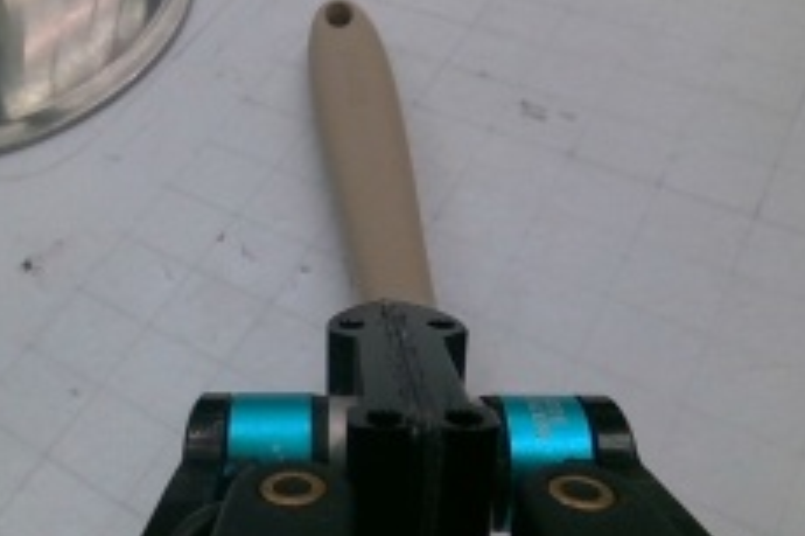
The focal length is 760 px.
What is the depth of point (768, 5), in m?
0.231
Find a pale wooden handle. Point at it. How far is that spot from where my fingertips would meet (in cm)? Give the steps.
Where the fingertips would meet: at (380, 383), depth: about 11.4 cm
Pale wooden handle: at (358, 113), depth: about 20.4 cm
Forward = object depth - fingertip depth = 20.4 - 11.4 = 9.0 cm
Right of the fingertips: about 0.2 cm
Down from the fingertips: about -6.6 cm
Total distance = sqrt(forward^2 + right^2 + down^2) = sqrt(9.0^2 + 0.2^2 + (-6.6)^2) = 11.2 cm
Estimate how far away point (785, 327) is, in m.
0.173
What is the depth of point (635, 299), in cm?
18.0
